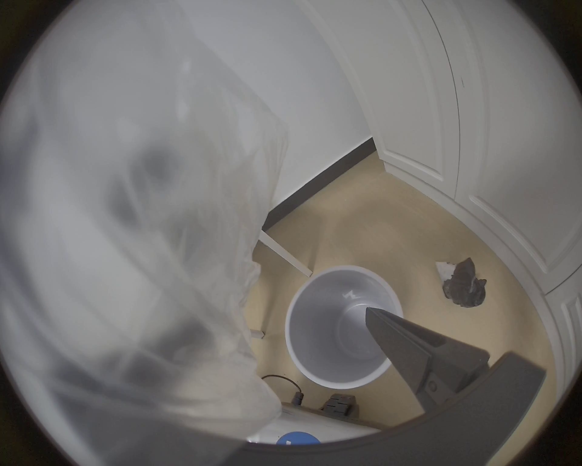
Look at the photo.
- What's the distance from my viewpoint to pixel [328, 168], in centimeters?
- About 82.9 centimeters.
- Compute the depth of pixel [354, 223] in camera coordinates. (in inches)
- About 25.4 inches.
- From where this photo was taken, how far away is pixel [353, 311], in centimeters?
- About 43.8 centimeters.
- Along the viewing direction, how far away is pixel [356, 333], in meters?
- About 0.405 meters.
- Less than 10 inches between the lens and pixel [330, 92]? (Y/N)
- N.
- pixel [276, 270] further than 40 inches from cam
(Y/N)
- N.
